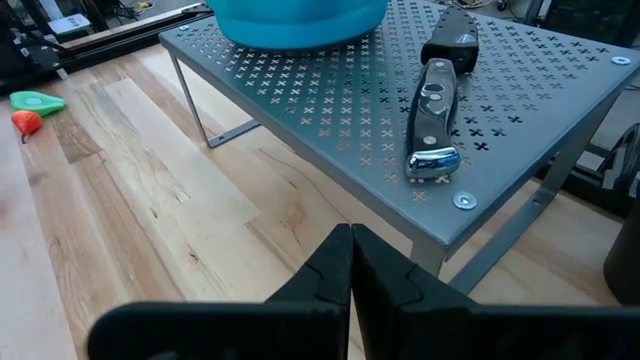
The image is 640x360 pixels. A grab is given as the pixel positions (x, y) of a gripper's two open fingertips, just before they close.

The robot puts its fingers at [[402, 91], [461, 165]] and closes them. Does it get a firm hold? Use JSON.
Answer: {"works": false, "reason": "finger_hits_object"}

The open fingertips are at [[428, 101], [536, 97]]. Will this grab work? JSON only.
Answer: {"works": false, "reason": "finger_hits_object"}

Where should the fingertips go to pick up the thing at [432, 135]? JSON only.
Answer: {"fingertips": [[389, 102], [479, 124]]}

